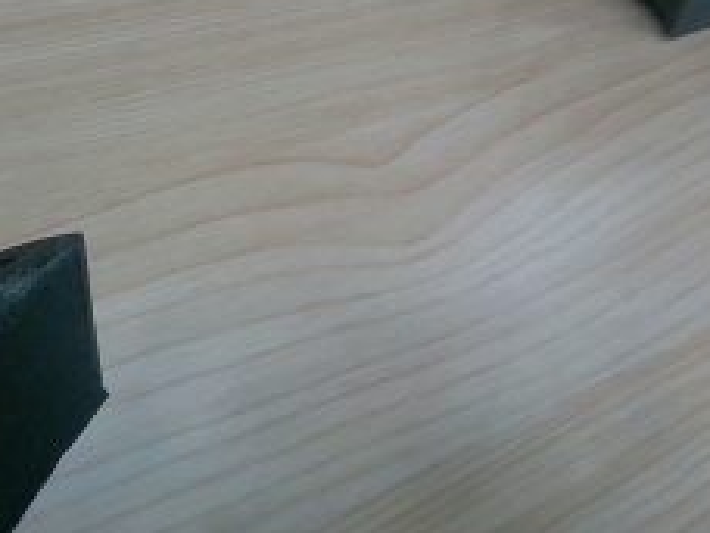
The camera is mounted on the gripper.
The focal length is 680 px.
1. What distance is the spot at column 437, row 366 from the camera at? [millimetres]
approx. 142mm
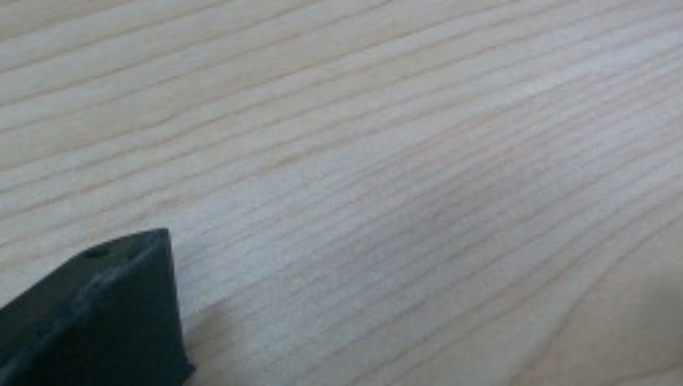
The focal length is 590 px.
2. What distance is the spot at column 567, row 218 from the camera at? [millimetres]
approx. 104mm
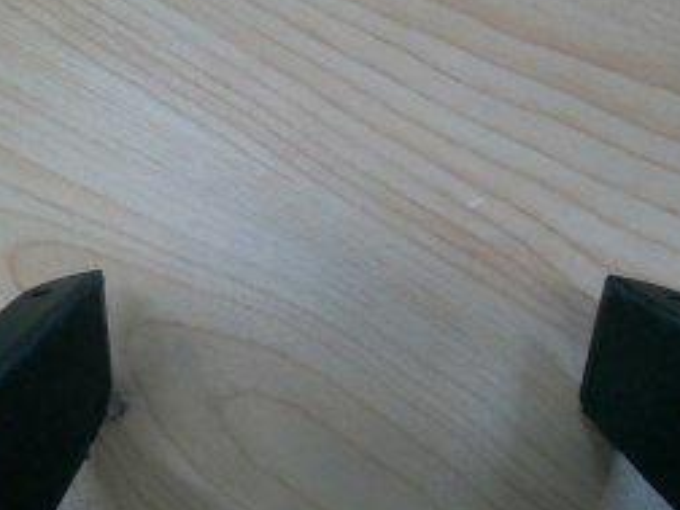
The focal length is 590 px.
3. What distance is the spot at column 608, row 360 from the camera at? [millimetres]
approx. 87mm
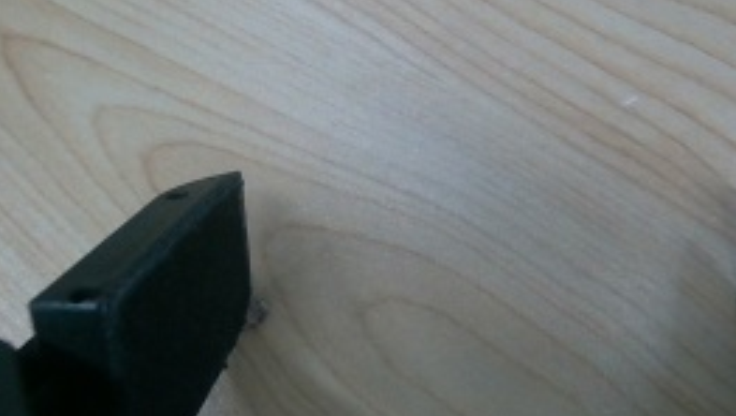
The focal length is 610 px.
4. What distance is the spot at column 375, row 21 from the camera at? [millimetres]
approx. 129mm
